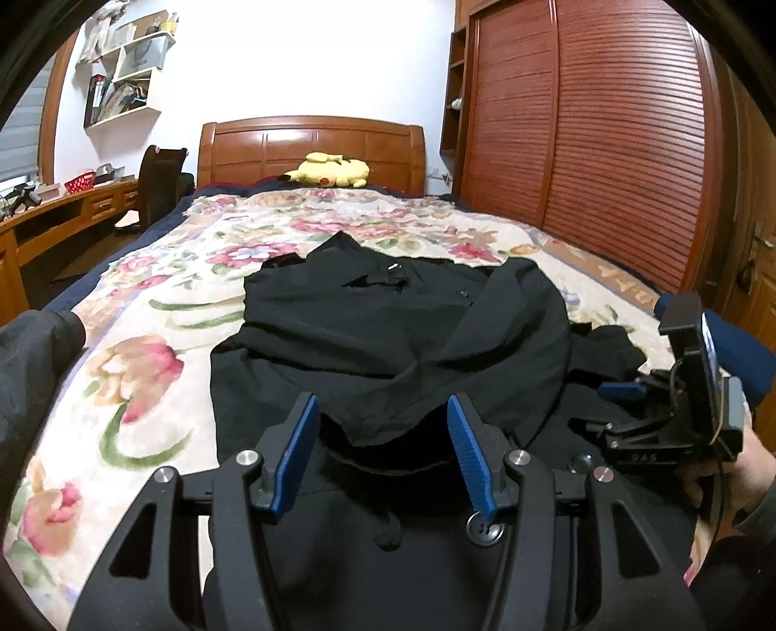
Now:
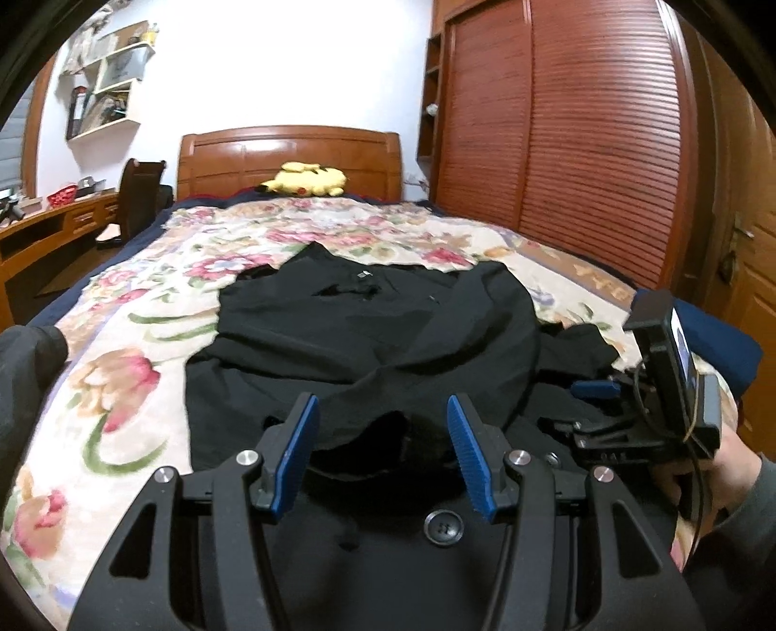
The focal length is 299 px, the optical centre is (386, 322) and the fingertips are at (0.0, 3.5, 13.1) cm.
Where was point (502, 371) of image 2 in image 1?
[537, 370]
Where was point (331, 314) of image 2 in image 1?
[363, 306]
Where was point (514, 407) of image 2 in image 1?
[549, 406]
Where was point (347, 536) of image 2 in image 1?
[388, 533]
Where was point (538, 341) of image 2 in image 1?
[570, 341]
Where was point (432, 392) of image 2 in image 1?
[472, 388]
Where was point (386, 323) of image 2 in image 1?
[420, 317]
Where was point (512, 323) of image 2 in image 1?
[545, 321]
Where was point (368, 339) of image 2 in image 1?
[402, 332]
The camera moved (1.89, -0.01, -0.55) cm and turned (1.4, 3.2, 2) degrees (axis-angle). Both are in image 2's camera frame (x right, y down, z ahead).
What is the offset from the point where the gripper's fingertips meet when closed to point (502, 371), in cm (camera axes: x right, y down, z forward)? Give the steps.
In image 1: (537, 370)
Lens distortion: too large to triangulate
Depth by eye ≈ 26.7 cm
Right of the camera ≈ 11.1 cm
Down from the camera ≈ 4.7 cm
From the fingertips = (right, down, depth) − fingertips = (11.1, 4.7, 26.7) − (0.0, 3.5, 13.1) = (11.1, 1.2, 13.6) cm
Is that point where the fingertips would close? no
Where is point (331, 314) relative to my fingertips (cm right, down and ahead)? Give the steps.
In image 1: (363, 306)
Lens distortion: small
With the camera's turn undone = (363, 306) rotated by (-1.4, -3.2, -2) degrees = (346, 314)
Disparity in x = 346 − 331 = 15 px
Pixels from centre = 346 − 386 = -40 px
Depth = (focal length × move right − pixels from centre × move ahead) ÷ disparity = (299 × 1.89 − (-40) × (-0.55)) ÷ 15 = (565.11 − 22) ÷ 15 = 543.11 ÷ 15 = 36.2 cm
Right of the camera = (x − centre x) × depth ÷ focal length = (331 − 386) × 36.2 ÷ 299 = -6.7 cm
Down from the camera = (y − centre y) × depth ÷ focal length = (314 − 322) × 36.2 ÷ 299 = -1.0 cm
From the fingertips = (right, down, depth) − fingertips = (-6.7, -1.0, 36.2) − (0.0, 3.5, 13.1) = (-6.7, -4.5, 23.1) cm
Is that point where the fingertips would close? no
